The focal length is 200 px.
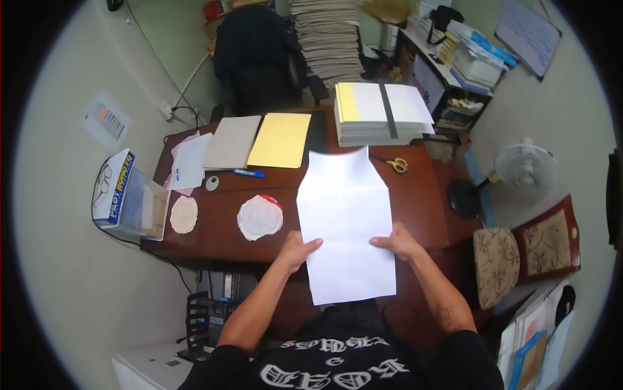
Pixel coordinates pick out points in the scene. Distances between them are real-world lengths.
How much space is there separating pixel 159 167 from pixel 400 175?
1.17 m

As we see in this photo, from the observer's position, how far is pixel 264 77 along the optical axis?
3.896 ft

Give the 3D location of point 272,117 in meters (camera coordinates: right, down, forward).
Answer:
(-0.207, -0.371, 0.846)

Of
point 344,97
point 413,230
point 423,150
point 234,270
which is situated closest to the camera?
point 413,230

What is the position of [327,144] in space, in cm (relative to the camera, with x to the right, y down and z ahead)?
(4.2, -21.1, 76.8)

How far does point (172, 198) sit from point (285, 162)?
575 millimetres

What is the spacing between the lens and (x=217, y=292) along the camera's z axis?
36.11 inches

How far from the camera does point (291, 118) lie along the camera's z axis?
2.707 feet

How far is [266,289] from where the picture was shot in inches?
14.93

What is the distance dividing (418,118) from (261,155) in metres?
0.61

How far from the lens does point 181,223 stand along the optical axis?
680 mm

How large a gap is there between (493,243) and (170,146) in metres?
1.95

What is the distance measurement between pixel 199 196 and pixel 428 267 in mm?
853

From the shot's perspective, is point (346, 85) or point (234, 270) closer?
point (346, 85)

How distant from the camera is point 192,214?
0.70 meters

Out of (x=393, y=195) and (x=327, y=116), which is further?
(x=327, y=116)

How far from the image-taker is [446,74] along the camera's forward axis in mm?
1012

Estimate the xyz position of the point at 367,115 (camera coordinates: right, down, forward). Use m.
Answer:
(0.166, -0.274, 0.608)

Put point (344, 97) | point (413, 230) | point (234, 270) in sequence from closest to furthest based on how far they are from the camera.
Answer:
point (413, 230) < point (344, 97) < point (234, 270)

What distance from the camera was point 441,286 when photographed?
0.33 m

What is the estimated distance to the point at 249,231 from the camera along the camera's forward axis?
663mm

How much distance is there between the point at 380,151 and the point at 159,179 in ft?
3.49
